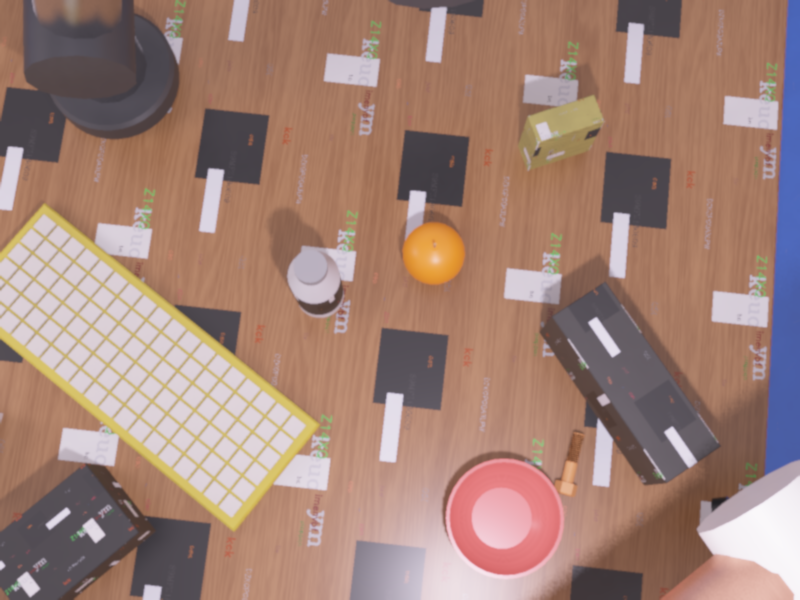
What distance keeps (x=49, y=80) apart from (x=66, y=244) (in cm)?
17.3

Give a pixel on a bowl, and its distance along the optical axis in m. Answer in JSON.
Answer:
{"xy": [505, 518], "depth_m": 1.049}

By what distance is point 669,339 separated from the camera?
108.6 cm

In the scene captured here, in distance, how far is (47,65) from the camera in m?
0.96

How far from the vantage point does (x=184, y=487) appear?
104.4 centimetres

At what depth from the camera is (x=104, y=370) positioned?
1065 millimetres

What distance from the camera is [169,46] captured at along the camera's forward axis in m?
1.11

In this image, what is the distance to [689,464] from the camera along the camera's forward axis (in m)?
0.97

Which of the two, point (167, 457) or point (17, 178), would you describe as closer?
point (167, 457)

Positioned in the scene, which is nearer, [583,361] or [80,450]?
[583,361]

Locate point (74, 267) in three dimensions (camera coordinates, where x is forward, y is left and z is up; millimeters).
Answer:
(1082, 323, 32)

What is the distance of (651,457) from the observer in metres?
0.97

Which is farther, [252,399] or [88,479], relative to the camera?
[252,399]

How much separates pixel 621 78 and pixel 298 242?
14.87 inches

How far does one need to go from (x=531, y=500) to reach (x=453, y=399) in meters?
0.12

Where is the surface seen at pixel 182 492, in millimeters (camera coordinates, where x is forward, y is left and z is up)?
(1057, 211, -187)

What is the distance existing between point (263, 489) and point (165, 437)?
0.11 metres

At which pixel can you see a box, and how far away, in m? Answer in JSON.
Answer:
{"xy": [560, 132], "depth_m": 1.035}

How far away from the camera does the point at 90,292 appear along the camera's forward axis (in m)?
1.08
